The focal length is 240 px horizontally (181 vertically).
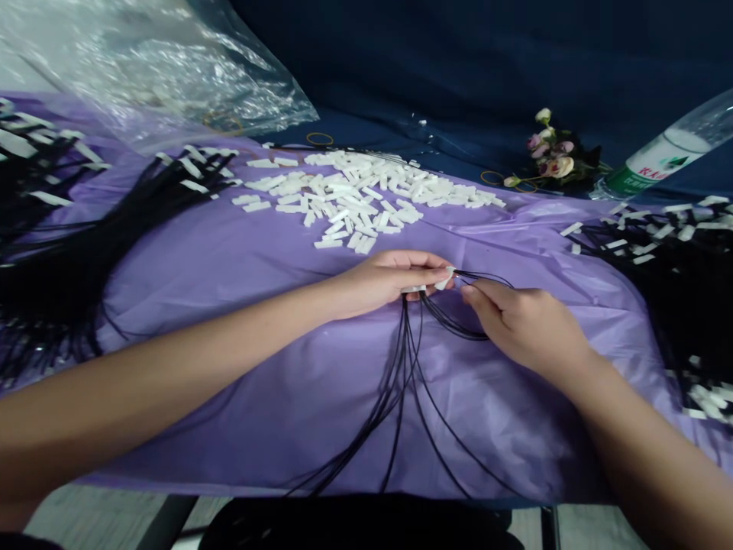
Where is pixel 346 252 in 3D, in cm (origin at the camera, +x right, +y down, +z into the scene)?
(-2.2, -3.6, 29.2)

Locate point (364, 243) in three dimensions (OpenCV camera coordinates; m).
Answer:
(-0.001, -0.050, 0.295)

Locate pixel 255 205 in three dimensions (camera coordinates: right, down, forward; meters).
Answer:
(-0.133, -0.113, 0.326)

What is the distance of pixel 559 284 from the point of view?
257 millimetres

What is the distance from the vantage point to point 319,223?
0.317 meters

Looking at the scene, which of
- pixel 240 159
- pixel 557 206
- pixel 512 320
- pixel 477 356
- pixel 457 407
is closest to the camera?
pixel 512 320

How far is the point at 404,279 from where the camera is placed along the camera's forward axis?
0.204m

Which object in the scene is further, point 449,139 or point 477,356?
point 449,139

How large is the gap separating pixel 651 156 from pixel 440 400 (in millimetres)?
479

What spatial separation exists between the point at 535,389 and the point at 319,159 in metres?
0.462

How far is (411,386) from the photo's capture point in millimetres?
207

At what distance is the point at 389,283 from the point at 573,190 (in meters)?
0.409

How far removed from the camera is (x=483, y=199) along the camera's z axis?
337 millimetres

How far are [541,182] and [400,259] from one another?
0.353 metres

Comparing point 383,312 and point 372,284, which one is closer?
point 372,284

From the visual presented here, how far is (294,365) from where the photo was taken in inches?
8.95

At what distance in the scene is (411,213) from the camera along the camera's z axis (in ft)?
1.053

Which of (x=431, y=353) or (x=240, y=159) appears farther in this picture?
(x=240, y=159)

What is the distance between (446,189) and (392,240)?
14.8cm

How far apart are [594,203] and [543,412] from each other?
39.6 centimetres

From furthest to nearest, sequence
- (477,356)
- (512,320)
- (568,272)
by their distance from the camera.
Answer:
1. (568,272)
2. (477,356)
3. (512,320)

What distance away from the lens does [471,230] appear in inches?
11.69

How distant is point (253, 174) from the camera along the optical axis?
356mm
